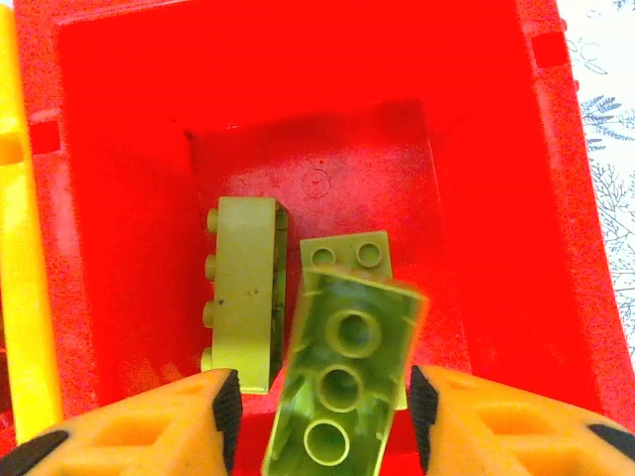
How far off is the red bin at pixel column 476, row 149 from whoever took this picture? No need to be exact. Answer: About 12 cm.
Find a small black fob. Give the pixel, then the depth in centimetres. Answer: This photo doesn't show any small black fob.
Now find how far the point at column 542, row 312 is from the point at column 55, row 319. No need to be exact. Answer: About 11 cm.
Is the point at column 223, row 120 farther from the camera than the point at column 161, row 413, or is it the other way around? Answer: The point at column 223, row 120.
